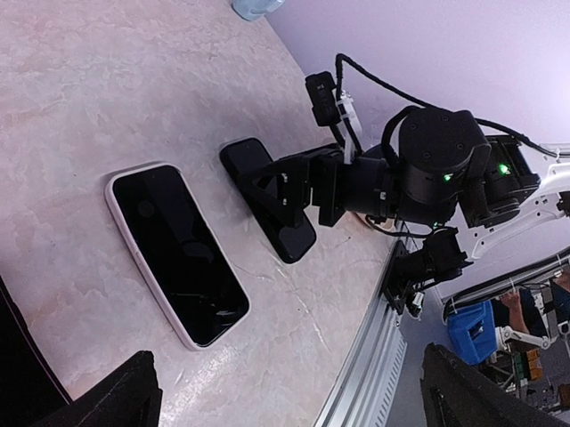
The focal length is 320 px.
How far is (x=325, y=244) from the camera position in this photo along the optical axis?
16.97 inches

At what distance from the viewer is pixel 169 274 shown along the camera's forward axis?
22.0 centimetres

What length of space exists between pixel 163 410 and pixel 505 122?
2.582 feet

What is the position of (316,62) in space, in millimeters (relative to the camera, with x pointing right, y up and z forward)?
(77, 381, 727)

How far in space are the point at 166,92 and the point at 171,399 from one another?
295 millimetres

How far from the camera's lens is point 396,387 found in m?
0.419

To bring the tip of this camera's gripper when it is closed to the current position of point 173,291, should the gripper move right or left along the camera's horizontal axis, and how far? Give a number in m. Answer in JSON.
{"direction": "left", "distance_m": 0.084}

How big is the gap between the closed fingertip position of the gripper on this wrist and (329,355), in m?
0.275

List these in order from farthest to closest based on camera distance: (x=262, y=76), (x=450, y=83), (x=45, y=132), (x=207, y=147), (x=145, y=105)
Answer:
(x=450, y=83)
(x=262, y=76)
(x=207, y=147)
(x=145, y=105)
(x=45, y=132)

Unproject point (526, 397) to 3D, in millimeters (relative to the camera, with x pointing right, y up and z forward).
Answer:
(2754, -2097, 2412)

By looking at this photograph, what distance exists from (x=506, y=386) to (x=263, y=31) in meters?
4.201

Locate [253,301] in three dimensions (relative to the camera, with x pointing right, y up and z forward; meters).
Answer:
(-0.031, -0.082, 0.288)

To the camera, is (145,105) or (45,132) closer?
(45,132)

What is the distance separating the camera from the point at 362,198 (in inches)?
10.84

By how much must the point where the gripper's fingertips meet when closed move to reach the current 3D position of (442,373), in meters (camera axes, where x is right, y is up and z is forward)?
(0.047, 0.002, -0.014)

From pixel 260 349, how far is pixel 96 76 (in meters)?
0.299

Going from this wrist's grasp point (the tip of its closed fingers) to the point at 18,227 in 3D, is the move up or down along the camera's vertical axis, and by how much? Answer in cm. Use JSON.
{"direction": "up", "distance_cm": 4.2}

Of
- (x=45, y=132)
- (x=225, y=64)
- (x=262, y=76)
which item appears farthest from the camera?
(x=262, y=76)

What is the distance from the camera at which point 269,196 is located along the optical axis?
0.305m

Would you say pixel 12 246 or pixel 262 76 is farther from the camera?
pixel 262 76

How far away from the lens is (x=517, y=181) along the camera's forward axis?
0.229 meters

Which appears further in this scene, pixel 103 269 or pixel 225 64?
pixel 225 64

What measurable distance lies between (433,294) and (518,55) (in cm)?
62.8

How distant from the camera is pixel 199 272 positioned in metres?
0.241

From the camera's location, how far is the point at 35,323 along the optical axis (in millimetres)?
139

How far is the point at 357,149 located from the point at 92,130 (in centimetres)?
23.5

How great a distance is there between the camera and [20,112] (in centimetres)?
17.3
